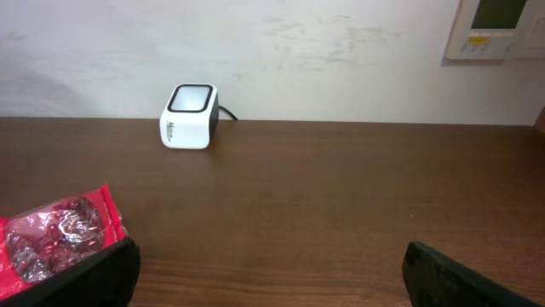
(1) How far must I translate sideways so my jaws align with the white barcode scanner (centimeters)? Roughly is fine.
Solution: 15 left
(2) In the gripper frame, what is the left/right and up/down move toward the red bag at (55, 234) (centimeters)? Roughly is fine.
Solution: 21 left; 11 down
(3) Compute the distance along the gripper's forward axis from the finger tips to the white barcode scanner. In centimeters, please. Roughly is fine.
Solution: 39
